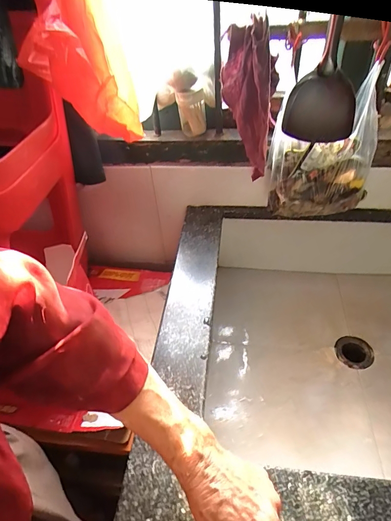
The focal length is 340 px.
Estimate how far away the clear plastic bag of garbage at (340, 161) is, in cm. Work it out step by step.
Endpoints: (384, 61), (274, 214)
Physical size ≈ 30.2 cm
Size in the image = sqrt((384 - 274)^2 + (214 - 61)^2) = 188 px
Distance = focal length * physical size / size in the image = 340 * 30.2 / 188 = 54.6 cm
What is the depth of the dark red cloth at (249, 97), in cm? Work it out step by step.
Endpoints: (254, 14), (253, 181)
Physical size ≈ 26.6 cm
Size in the image = sqrt((254 - 253)^2 + (181 - 14)^2) = 167 px
Distance = focal length * physical size / size in the image = 340 * 26.6 / 167 = 54.2 cm
